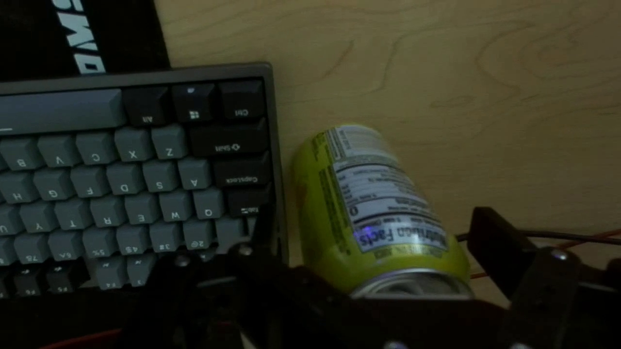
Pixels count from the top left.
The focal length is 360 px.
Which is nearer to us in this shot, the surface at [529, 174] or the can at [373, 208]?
the can at [373, 208]
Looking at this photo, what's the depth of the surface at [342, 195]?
16.2 centimetres
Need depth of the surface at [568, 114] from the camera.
23.4 centimetres
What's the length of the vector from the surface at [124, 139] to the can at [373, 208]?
13.9 centimetres
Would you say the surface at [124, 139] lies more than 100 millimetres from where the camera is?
yes
